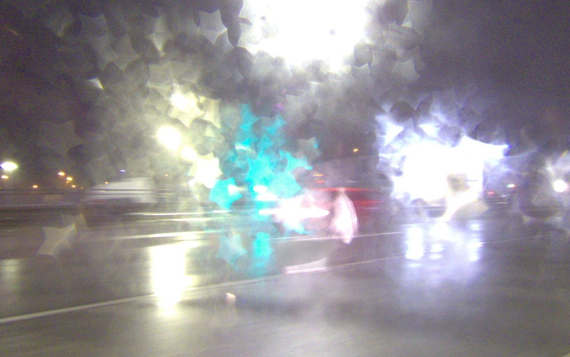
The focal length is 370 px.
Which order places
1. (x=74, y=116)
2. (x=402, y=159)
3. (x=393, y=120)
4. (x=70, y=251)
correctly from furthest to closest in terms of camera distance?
(x=402, y=159) → (x=393, y=120) → (x=74, y=116) → (x=70, y=251)

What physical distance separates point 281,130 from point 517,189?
25.4 m

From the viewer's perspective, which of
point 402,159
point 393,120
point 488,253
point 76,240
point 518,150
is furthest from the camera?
point 402,159

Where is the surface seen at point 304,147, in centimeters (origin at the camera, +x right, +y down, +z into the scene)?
(208, -330, 4219)

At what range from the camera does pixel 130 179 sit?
16.8m

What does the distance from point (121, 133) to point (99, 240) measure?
15.7 feet

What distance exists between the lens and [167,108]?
13314 mm

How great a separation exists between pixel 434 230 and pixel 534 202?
1871cm

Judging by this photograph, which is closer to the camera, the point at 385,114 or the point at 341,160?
the point at 385,114

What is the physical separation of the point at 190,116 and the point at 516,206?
22512 mm

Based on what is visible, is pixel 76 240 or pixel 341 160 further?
pixel 341 160

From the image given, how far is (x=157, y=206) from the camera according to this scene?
12068mm

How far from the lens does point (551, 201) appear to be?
92.0ft

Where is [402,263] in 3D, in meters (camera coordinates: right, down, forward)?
(2.23, 1.56, 7.21)

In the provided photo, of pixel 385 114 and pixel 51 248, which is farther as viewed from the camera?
pixel 385 114

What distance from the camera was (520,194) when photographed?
86.2ft

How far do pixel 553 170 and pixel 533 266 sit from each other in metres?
53.0

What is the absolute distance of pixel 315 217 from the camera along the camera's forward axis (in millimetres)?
12405

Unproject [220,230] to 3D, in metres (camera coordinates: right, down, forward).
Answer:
(-2.01, 1.56, 11.45)

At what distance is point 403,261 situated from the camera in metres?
7.41

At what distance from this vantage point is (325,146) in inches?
1722

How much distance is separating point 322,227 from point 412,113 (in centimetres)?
1071

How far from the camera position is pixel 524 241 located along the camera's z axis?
34.1 feet
